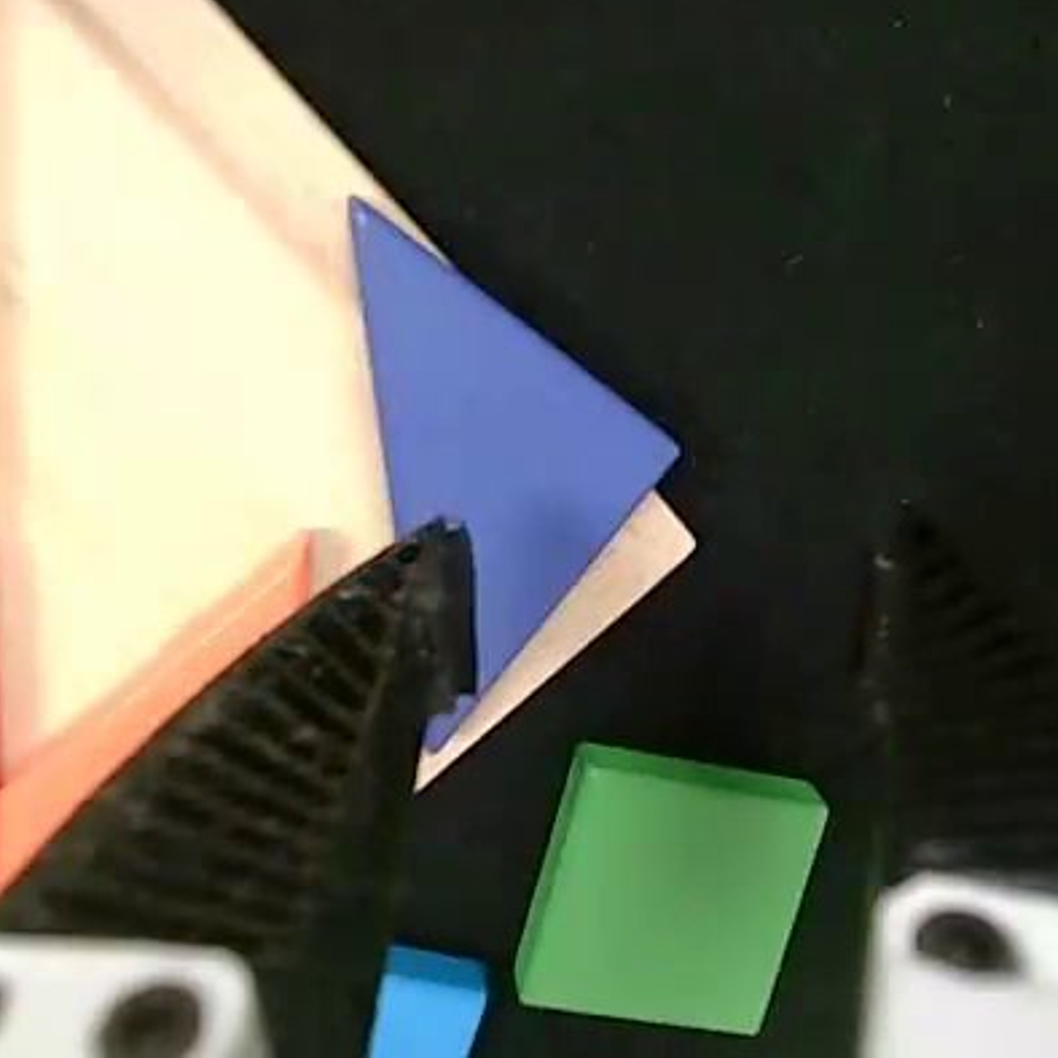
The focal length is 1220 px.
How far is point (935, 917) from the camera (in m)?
0.078
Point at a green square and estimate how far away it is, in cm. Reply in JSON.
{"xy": [669, 882], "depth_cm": 16.5}
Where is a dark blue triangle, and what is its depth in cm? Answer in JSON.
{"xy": [495, 444], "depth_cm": 15.0}
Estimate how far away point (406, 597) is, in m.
0.115
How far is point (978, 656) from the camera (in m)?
0.105
